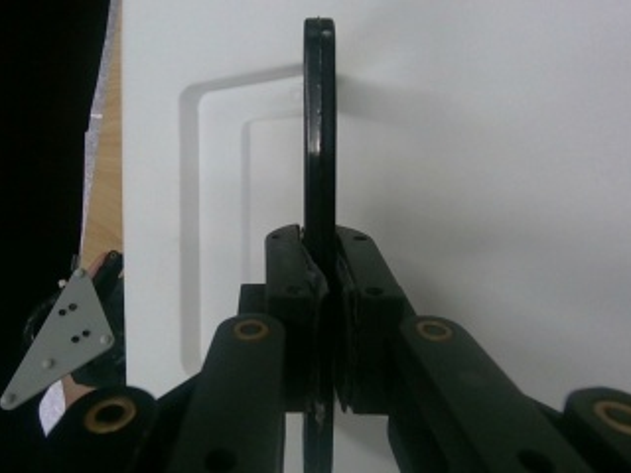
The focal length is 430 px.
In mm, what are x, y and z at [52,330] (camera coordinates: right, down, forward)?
(-169, 60, 261)

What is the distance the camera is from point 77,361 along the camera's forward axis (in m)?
0.26

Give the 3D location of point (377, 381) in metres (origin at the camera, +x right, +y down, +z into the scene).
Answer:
(0.011, 0.027, 0.081)

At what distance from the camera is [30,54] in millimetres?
715

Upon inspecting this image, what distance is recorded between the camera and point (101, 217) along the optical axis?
43.4 cm

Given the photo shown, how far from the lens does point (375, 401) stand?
82 mm

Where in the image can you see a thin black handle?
[318,119]

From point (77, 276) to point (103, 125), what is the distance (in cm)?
21.4

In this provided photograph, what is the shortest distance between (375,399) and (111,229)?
0.41 metres

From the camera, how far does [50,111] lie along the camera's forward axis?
2.435ft

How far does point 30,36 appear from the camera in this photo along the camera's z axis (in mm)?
711

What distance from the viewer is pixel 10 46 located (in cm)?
69.8

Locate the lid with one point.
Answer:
(493, 148)

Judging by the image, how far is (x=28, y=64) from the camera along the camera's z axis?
2.347 ft
